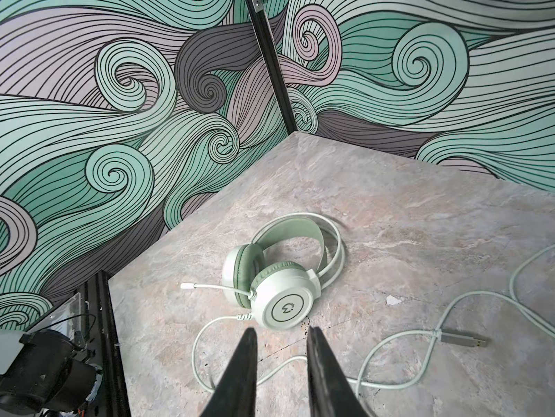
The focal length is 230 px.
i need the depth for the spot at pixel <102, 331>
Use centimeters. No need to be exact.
Maybe 51 cm.
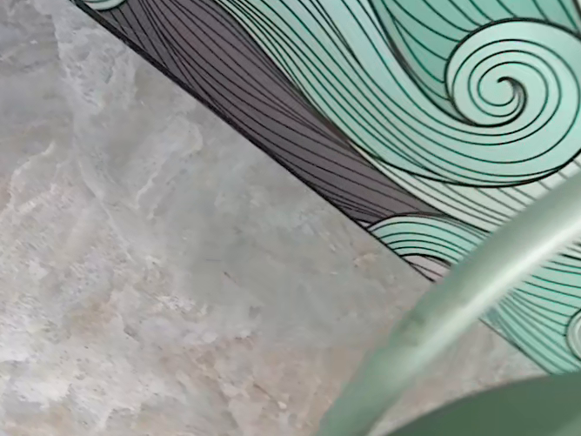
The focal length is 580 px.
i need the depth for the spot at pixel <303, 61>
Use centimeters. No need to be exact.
Maybe 56 cm.
